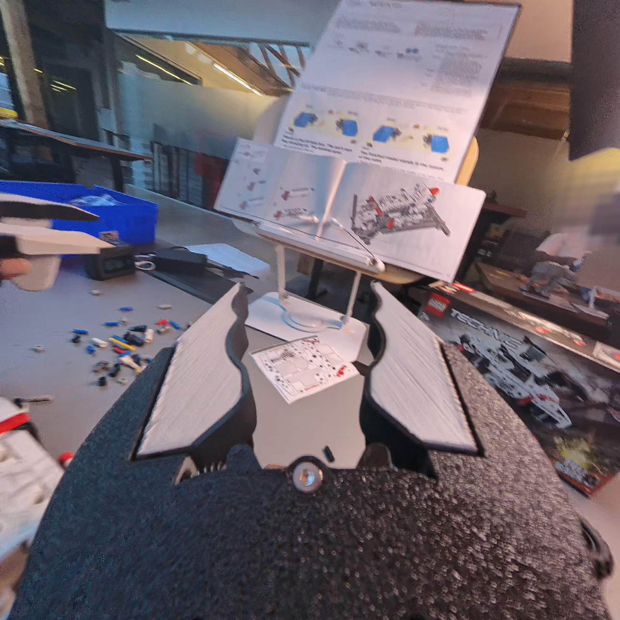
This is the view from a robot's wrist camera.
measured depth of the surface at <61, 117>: 4671 millimeters.
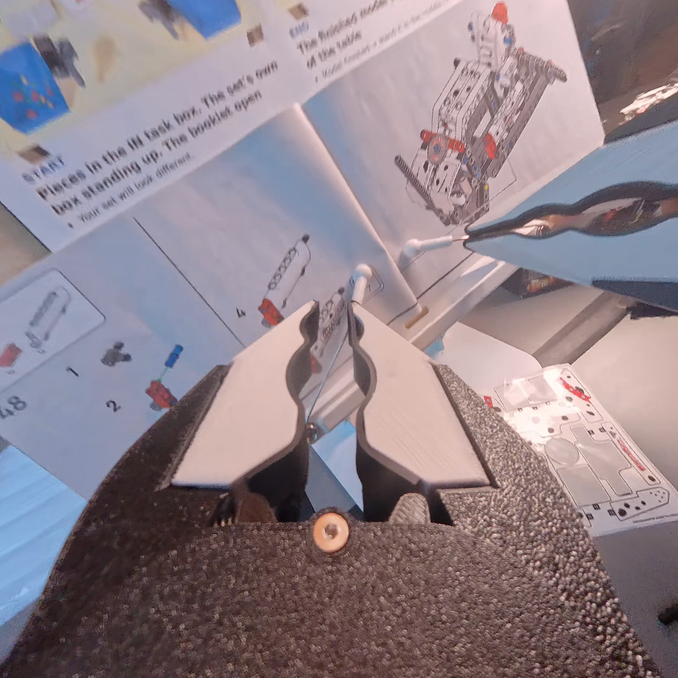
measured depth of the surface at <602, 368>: 287 millimeters.
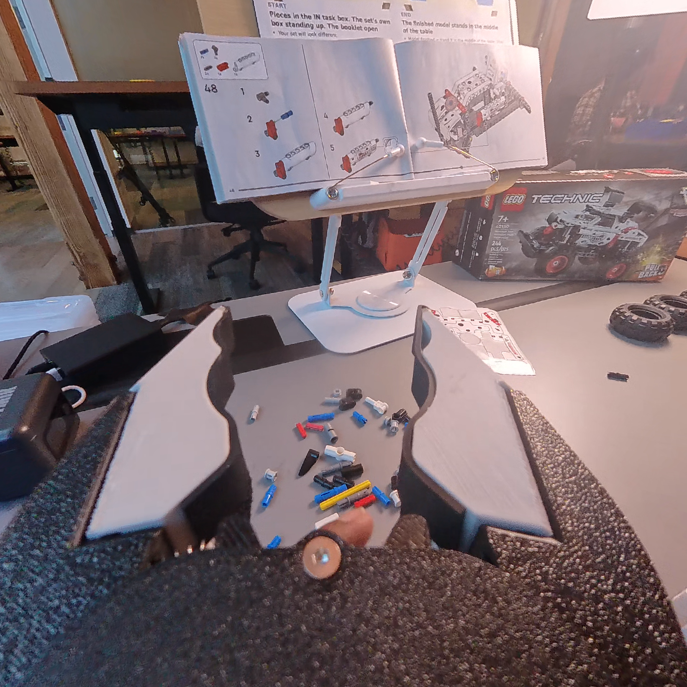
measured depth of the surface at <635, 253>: 501 millimeters.
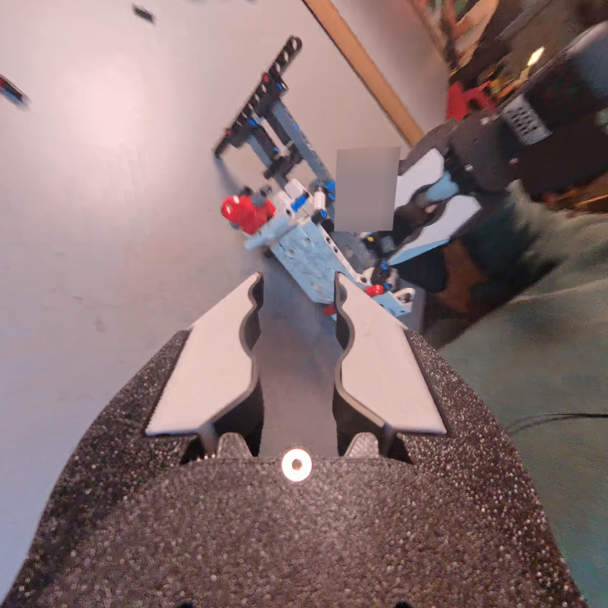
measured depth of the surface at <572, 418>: 183 millimeters.
